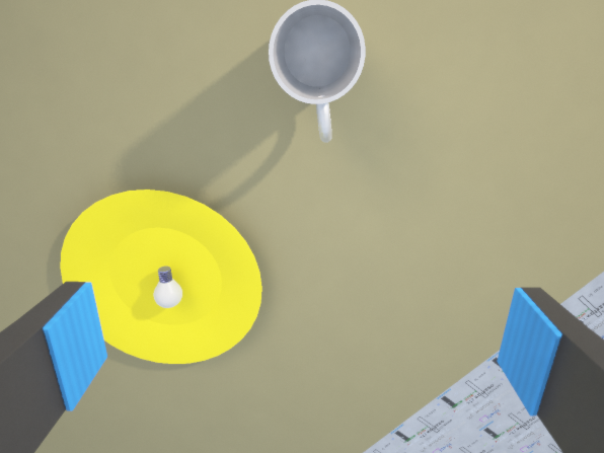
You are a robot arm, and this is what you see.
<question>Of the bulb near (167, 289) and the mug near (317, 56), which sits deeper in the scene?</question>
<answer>The bulb</answer>
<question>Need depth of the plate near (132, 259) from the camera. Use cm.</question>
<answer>46.4cm</answer>
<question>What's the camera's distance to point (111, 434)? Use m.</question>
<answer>0.580m</answer>
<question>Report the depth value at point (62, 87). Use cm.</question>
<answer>39.7cm</answer>
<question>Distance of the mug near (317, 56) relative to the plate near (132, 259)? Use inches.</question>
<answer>11.5in</answer>
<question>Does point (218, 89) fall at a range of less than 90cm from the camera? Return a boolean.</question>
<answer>True</answer>
